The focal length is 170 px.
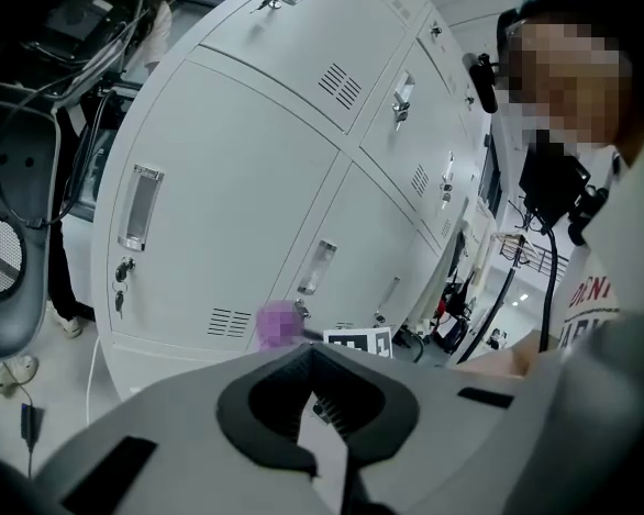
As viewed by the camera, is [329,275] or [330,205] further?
[329,275]

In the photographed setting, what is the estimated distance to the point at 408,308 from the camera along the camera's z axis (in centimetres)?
61.4

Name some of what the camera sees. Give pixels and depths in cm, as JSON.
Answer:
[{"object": "locker door", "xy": [221, 214], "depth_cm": 19.4}, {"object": "cloth", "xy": [278, 325], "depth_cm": 25.9}]

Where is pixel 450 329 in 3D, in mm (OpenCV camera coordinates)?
(1494, 821, 1578)

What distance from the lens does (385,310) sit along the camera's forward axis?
512mm

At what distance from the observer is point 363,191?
0.30m

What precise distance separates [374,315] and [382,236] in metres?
0.26

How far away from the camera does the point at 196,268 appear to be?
198 millimetres

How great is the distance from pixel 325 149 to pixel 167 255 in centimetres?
27.6

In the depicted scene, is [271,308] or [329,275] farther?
[329,275]

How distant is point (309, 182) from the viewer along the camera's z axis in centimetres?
24.1

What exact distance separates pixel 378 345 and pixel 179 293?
0.937 ft

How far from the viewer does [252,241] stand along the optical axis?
0.23m

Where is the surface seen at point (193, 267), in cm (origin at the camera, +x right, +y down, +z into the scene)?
(-17.9, 1.3, 19.6)

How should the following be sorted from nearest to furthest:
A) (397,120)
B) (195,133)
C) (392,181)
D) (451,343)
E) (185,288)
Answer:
(195,133) < (185,288) < (397,120) < (392,181) < (451,343)

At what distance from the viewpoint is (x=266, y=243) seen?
0.792 ft

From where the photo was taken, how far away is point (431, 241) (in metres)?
0.52

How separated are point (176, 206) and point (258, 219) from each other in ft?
0.36
